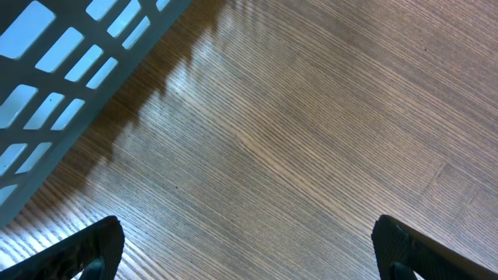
Input: Determine if the grey basket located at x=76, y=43 is positioned left of the end effector.
Output: Yes.
Input: What distance separates the grey basket from the camera? Roughly is fine.
Output: Approximately 139mm.
Input: What's the vertical misalignment between the gripper heading and the grey basket, seen in the wrist cam? Roughly is fine.
Output: 60mm up.
